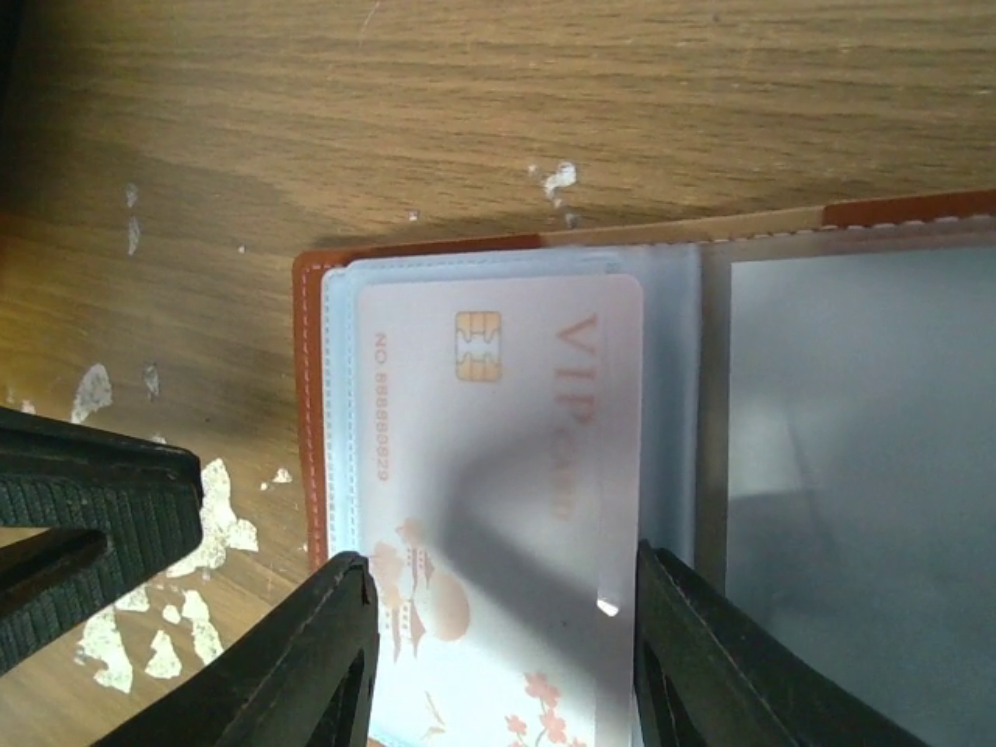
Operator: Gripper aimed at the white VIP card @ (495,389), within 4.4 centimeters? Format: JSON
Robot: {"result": true}
